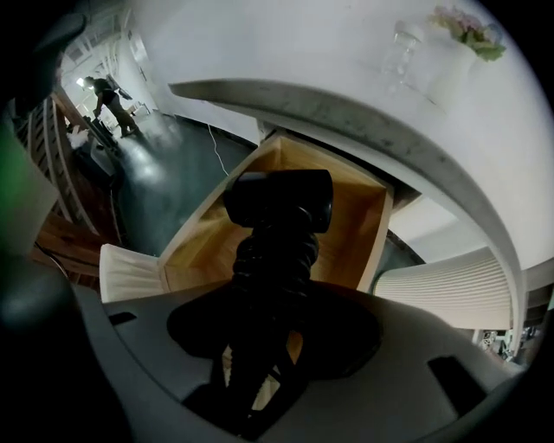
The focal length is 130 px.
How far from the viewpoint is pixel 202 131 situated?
4.230ft

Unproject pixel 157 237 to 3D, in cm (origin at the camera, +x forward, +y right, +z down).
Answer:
(80.1, -90.3, 15.0)

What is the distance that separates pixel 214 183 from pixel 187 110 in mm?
1225

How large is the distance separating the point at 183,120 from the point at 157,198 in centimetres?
141.2

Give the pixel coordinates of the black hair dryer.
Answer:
[280, 200]

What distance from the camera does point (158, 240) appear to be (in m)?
0.79

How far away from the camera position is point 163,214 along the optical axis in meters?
0.88

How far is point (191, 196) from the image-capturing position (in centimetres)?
93.0

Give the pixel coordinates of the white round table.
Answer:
(346, 113)

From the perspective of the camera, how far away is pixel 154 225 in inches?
33.09

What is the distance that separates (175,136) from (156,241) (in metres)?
1.45

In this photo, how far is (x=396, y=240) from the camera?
65.1cm

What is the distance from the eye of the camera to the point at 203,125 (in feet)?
4.34

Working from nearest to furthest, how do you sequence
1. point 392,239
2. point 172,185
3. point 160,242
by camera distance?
point 392,239, point 160,242, point 172,185

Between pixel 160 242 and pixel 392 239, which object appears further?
pixel 160 242

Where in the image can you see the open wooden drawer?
(357, 227)

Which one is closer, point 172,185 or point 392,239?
point 392,239

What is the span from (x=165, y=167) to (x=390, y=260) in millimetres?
2089

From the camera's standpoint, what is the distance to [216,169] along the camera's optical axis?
103.7 centimetres

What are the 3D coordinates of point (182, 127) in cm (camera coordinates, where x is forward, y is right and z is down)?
(138.9, -131.3, -127.6)
